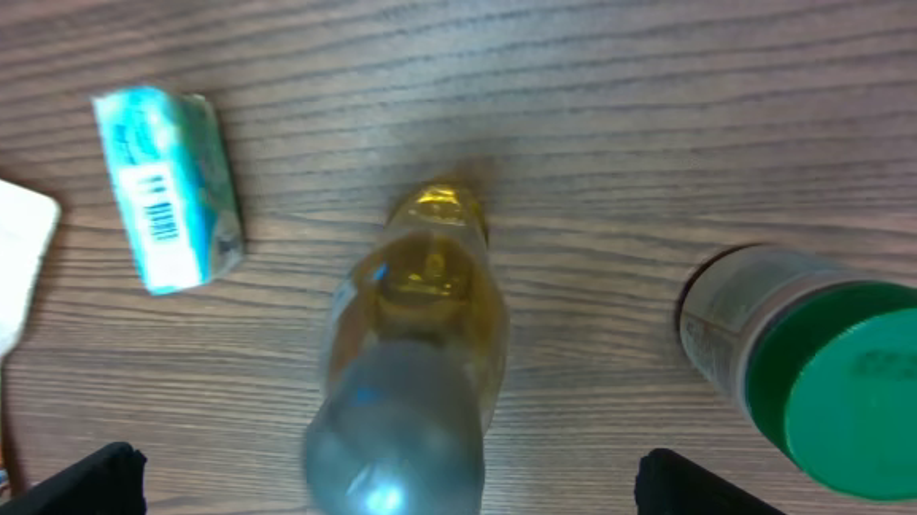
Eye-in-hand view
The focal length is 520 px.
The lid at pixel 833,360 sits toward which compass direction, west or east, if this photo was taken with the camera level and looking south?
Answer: west
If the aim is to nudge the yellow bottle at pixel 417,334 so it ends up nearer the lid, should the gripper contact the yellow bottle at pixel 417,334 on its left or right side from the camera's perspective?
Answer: left
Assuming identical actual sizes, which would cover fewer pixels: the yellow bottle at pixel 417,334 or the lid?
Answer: the lid
